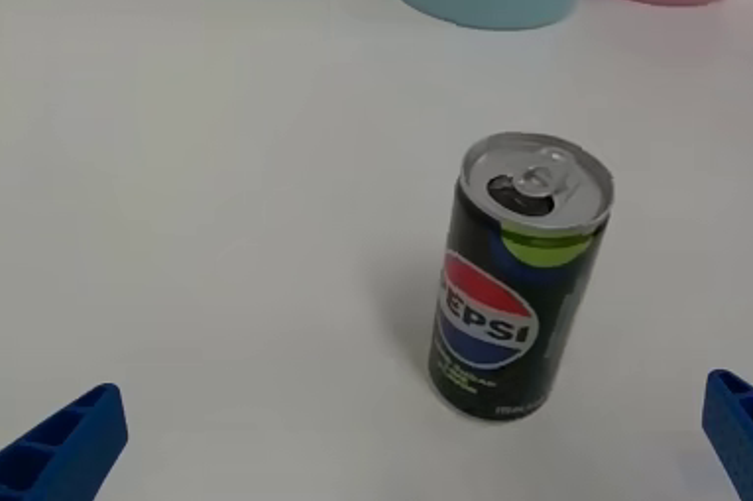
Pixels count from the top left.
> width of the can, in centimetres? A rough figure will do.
5 centimeters.
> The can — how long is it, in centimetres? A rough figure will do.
11 centimeters.
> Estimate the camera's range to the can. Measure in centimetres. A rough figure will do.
24 centimeters.
